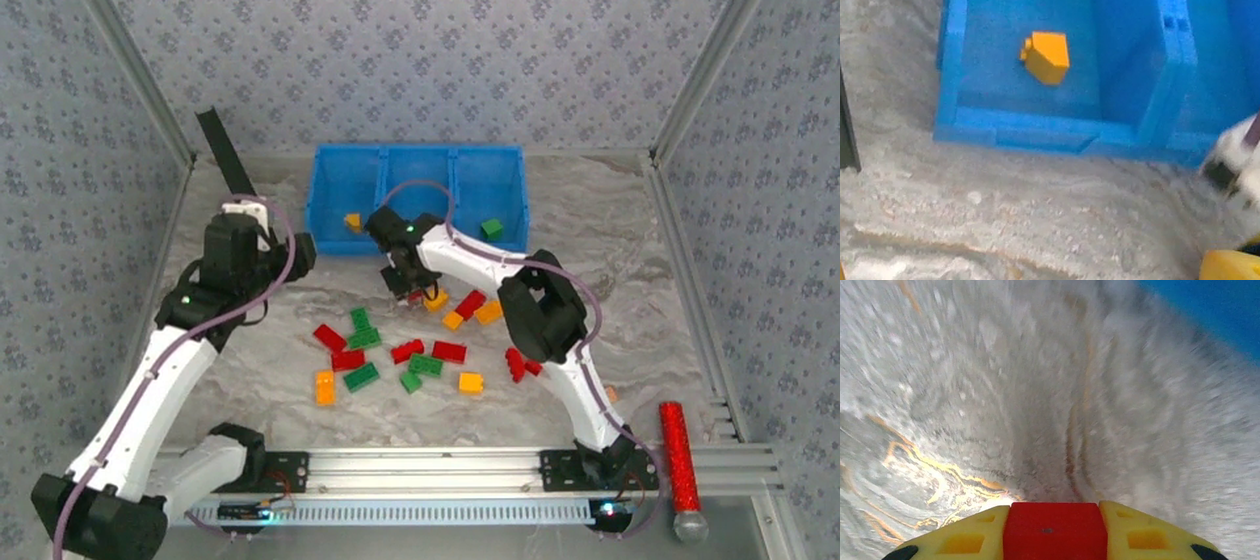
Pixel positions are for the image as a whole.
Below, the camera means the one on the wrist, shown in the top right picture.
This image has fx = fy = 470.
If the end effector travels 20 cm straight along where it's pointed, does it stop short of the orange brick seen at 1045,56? Yes
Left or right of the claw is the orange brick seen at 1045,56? Right
